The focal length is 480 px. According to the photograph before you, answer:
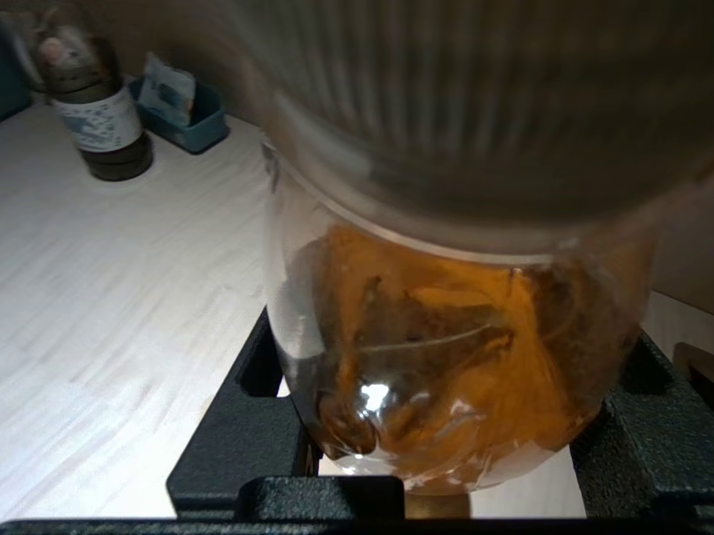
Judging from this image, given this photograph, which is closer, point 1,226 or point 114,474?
point 114,474

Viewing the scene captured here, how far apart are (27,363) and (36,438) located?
0.214ft

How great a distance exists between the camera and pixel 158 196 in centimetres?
51.2

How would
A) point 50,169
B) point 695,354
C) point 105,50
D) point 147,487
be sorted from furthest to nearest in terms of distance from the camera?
point 50,169 → point 105,50 → point 695,354 → point 147,487

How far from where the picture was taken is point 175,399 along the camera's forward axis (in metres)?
0.37

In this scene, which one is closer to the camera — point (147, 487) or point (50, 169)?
point (147, 487)

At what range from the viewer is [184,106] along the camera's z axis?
20.36 inches

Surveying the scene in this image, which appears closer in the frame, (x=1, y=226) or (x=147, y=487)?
(x=147, y=487)

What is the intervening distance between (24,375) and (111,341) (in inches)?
2.41

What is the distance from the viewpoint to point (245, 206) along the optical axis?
505 millimetres

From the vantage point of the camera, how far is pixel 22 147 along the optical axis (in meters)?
0.56

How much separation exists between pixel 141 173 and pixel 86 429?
0.921 ft

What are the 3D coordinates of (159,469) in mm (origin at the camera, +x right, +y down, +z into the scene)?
(-134, 138, 337)

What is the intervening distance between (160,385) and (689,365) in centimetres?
42.5

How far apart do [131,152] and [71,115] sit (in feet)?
0.21

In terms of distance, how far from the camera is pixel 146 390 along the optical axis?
1.226 feet

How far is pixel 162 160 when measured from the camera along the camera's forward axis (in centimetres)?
54.9

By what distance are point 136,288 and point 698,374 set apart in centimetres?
47.9

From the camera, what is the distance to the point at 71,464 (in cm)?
34.0

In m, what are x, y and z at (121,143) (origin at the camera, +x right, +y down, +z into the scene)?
(-0.230, -0.122, 0.492)

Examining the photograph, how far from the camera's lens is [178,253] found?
461 millimetres

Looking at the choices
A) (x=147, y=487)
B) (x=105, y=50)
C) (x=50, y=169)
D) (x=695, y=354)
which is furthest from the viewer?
(x=50, y=169)

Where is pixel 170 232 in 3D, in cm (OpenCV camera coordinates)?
(-17.8, -3.4, 47.9)
